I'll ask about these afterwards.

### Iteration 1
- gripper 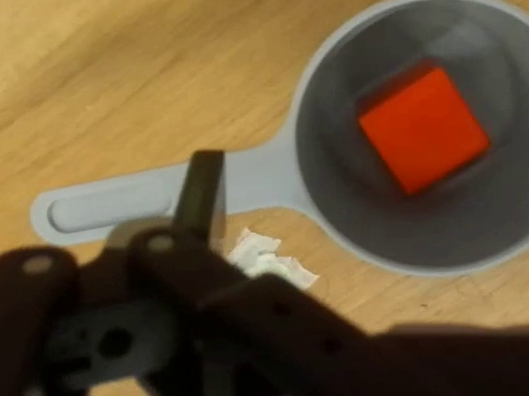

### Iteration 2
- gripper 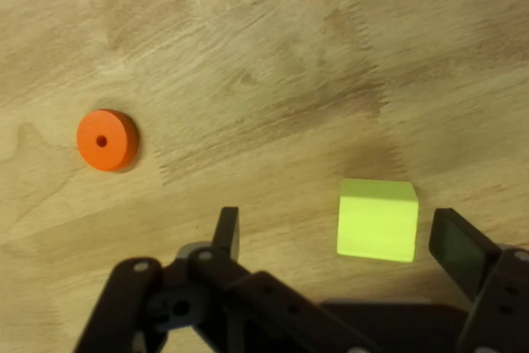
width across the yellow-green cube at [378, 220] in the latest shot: 3.4 cm
